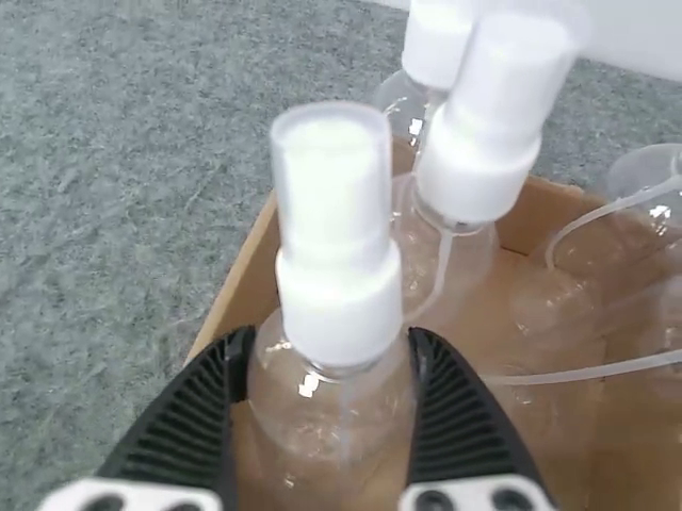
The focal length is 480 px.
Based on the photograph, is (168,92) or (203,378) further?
(168,92)

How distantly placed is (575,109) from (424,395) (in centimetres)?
24.4

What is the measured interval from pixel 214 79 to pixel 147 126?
46mm

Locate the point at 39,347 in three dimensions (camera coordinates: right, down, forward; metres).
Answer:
(-0.131, 0.038, 0.203)

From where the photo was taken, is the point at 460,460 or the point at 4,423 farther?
the point at 4,423

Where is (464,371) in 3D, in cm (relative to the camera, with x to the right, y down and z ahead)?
(2.6, 2.7, 11.3)

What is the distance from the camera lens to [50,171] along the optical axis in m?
0.241

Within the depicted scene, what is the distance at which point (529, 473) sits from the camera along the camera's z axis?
0.085 m

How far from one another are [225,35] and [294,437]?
248 mm

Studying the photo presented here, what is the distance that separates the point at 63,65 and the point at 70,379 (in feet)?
0.603

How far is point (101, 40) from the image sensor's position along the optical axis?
11.16 inches

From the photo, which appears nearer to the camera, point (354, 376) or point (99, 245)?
point (354, 376)

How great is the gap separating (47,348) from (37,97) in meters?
0.145

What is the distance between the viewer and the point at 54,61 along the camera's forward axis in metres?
0.275

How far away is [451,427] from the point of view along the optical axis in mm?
96

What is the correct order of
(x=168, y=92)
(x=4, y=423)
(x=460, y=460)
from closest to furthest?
1. (x=460, y=460)
2. (x=4, y=423)
3. (x=168, y=92)

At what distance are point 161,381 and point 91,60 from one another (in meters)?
0.197

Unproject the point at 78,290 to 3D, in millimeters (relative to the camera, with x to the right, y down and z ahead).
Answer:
(-120, 15, 213)

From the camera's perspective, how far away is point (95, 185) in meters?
0.238

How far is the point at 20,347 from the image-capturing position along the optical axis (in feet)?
0.665

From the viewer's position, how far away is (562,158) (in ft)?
0.899

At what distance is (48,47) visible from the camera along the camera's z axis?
0.280m

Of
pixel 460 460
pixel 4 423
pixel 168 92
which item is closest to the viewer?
pixel 460 460
